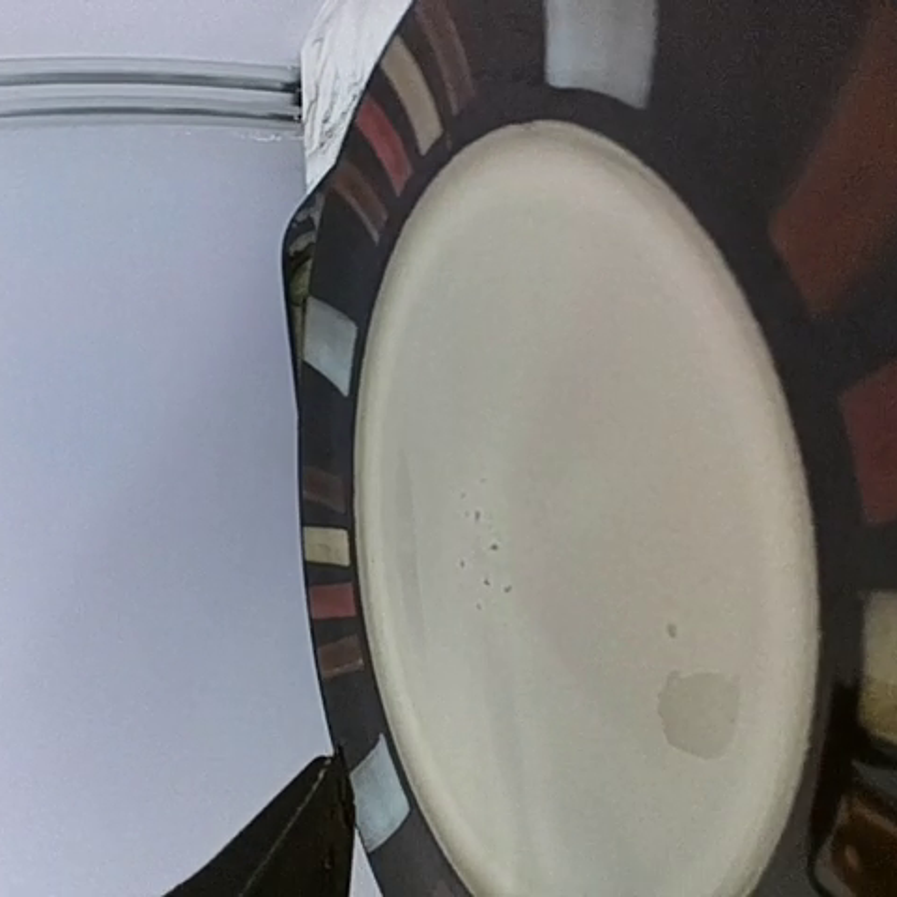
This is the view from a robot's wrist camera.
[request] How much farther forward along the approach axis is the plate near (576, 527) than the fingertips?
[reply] 2.5 centimeters.
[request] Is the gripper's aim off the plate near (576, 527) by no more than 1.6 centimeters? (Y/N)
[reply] N.
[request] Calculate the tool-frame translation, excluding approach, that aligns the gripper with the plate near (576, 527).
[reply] Right: 0.7 centimeters, then up: 3.5 centimeters.
